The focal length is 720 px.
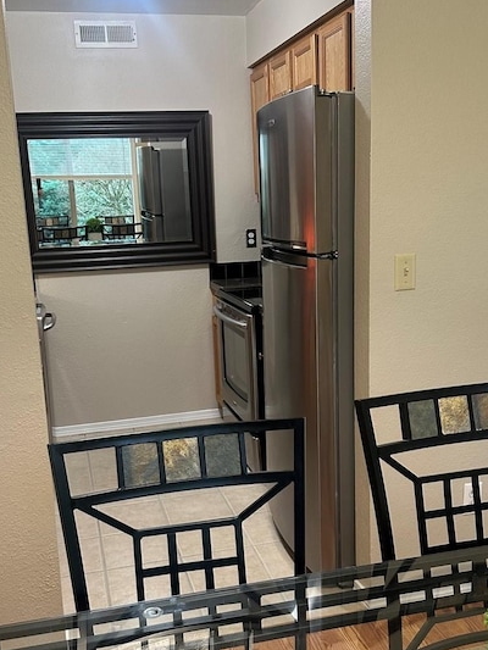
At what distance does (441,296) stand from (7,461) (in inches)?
57.1

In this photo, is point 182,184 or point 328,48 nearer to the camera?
point 328,48

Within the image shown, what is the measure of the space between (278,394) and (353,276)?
27.2 inches

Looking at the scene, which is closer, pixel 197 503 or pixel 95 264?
pixel 197 503

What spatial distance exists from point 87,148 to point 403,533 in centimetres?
298

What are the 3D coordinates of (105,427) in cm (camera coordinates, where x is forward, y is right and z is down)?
(457, -89, 66)

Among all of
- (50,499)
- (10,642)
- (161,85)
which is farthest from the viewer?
(161,85)

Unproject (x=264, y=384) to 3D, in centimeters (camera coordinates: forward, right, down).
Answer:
(344, 10, 29)

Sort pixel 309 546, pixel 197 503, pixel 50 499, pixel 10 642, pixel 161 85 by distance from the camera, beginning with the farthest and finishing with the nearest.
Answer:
1. pixel 161 85
2. pixel 197 503
3. pixel 309 546
4. pixel 50 499
5. pixel 10 642

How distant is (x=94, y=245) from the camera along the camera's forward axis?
4.38 meters

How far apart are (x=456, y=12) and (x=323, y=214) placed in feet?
2.33

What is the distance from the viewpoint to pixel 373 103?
2184 mm

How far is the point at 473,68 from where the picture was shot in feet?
7.41

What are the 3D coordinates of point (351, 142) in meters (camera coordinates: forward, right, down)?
(2.30, 0.34, -0.58)

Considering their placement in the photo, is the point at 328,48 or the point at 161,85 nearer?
the point at 328,48

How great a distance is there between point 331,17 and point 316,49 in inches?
7.6

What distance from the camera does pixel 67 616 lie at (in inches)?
52.8

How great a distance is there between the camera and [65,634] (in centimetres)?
133

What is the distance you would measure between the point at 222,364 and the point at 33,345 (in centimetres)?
243

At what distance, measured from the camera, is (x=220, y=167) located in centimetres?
449

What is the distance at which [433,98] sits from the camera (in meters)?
2.24

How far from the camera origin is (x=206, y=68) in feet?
14.4

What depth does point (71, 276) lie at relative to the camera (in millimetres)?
4345
